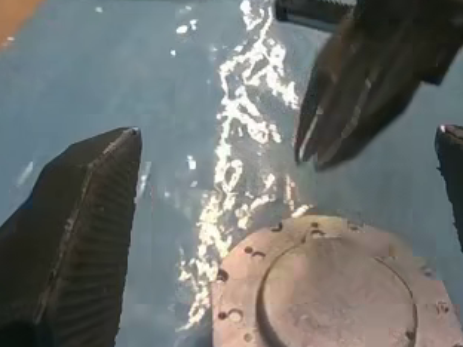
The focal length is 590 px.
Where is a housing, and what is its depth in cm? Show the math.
Location: (340, 340)
Endpoints: (212, 328), (460, 328)
Span in pixels = 460 - 212 = 248 px
Physical span ≈ 8.7 cm
Depth = focal length × physical span / span in pixels = 590 × 8.7 / 248 = 20.7 cm
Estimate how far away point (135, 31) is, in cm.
42.2
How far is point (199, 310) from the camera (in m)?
0.25
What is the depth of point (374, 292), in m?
0.21
